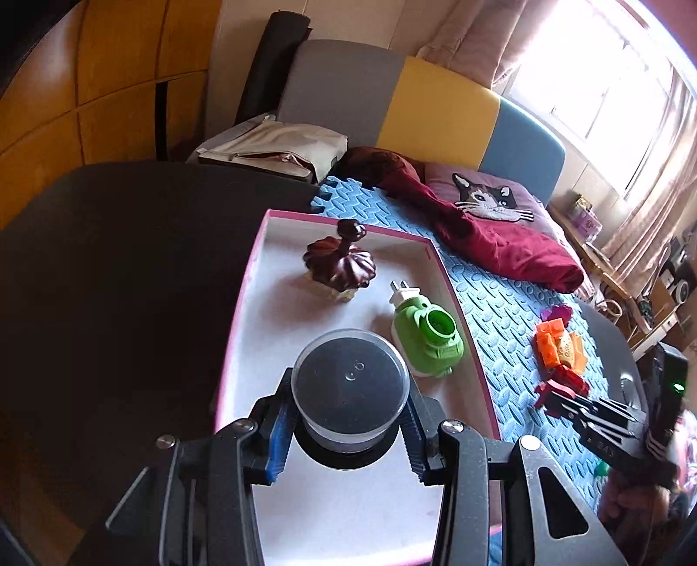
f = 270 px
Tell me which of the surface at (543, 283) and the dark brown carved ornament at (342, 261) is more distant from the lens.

The surface at (543, 283)

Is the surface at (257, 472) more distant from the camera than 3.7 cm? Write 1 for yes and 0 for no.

1

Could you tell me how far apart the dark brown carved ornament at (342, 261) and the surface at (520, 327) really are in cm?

25.2 cm

